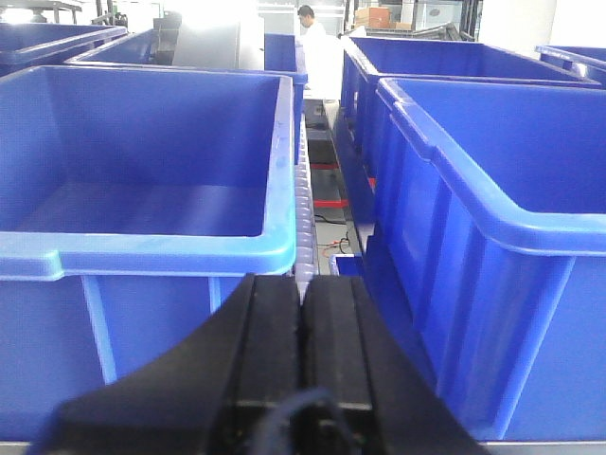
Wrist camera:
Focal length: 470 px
Is the spot at pixel 164,81 nearer to the point the photo was taken from than the spot at pixel 408,416? (yes/no)
=> No
Is the spot at pixel 150,407 nearer to the point the photo was taken from than the spot at pixel 217,257? (yes/no)
=> Yes
Where along the depth axis is the spot at pixel 151,375, counting from the camera in centimeters? Number only.
=> 7.0
